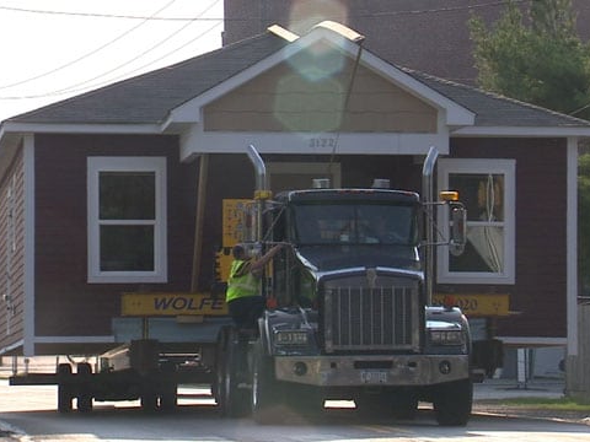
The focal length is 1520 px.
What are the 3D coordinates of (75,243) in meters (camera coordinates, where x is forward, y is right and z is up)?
(23.76, -3.42, -0.35)

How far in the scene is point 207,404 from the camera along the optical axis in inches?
1148

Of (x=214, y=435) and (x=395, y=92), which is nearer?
(x=214, y=435)

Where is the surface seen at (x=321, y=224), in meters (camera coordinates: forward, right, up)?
(18.87, 0.33, -0.04)

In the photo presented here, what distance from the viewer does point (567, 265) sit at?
2492cm

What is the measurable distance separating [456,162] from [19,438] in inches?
416

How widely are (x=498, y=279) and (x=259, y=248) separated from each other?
22.9 ft

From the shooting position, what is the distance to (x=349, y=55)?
23372 millimetres

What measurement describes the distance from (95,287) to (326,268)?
6652 millimetres

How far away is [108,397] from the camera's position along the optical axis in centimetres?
2412

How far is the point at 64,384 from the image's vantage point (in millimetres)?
24030

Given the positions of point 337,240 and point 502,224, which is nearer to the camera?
point 337,240

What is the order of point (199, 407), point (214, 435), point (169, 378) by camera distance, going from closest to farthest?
1. point (214, 435)
2. point (169, 378)
3. point (199, 407)

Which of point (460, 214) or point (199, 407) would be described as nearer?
point (460, 214)

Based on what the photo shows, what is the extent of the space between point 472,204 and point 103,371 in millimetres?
6518

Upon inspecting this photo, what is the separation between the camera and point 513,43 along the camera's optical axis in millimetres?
33387

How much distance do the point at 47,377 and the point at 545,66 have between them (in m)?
13.4

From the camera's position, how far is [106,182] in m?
24.0

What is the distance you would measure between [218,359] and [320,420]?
2.29 m

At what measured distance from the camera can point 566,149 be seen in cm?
2511

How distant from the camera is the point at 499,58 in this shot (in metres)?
33.5

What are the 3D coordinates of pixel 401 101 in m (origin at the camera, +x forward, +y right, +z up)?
(23.31, 1.63, 1.83)

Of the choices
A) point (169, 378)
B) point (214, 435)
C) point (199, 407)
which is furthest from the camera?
point (199, 407)
